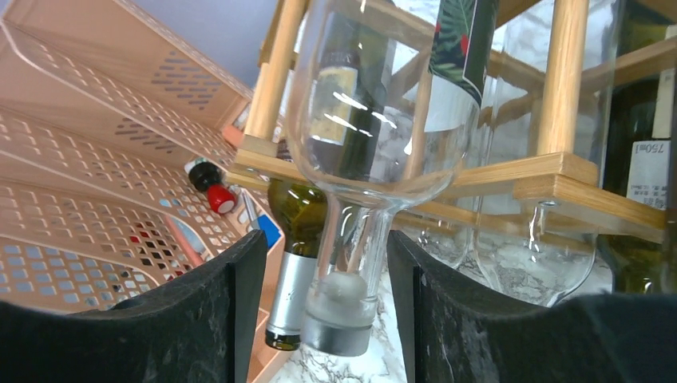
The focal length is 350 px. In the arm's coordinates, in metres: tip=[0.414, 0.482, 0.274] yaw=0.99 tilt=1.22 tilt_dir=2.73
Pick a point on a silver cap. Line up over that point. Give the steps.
Silver cap: at (332, 339)
Going straight down, the gripper lands at: (340, 242)
Offset right in the image ~ -0.005 m
Offset up in the image ~ -0.042 m
Image right, in the arm's axes = (cos(yaw), sin(yaw)) = (cos(0.99), sin(0.99)) = (0.549, 0.836)
Image up, in the arm's axes = (-sin(yaw), cos(yaw)) = (-0.836, 0.549)
Move = offset right * image right + offset up * image up = -0.005 * (0.549, 0.836) + (-0.042) * (-0.836, 0.549) = (0.032, -0.027) m
Target = tip + move = (0.414, 0.482) + (0.032, -0.027) = (0.446, 0.455) m
Length of the move = sqrt(0.032**2 + (-0.027)**2) = 0.042 m
Lined up to begin with (within 0.02 m)? 0.042 >= 0.02, so no
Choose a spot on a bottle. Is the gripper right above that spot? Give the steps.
Bottle: at (638, 141)
Going straight down, the gripper lands at: (340, 242)
Offset right in the image ~ 0.161 m
Offset up in the image ~ 0.075 m
Image right, in the arm's axes = (cos(yaw), sin(yaw)) = (cos(0.99), sin(0.99)) = (0.549, 0.836)
Image up, in the arm's axes = (-sin(yaw), cos(yaw)) = (-0.836, 0.549)
Move = offset right * image right + offset up * image up = 0.161 * (0.549, 0.836) + 0.075 * (-0.836, 0.549) = (0.026, 0.176) m
Target = tip + move = (0.414, 0.482) + (0.026, 0.176) = (0.440, 0.658) m
Length of the move = sqrt(0.026**2 + 0.176**2) = 0.178 m
Lined up (within 0.02 m)? 0.178 >= 0.02, so no
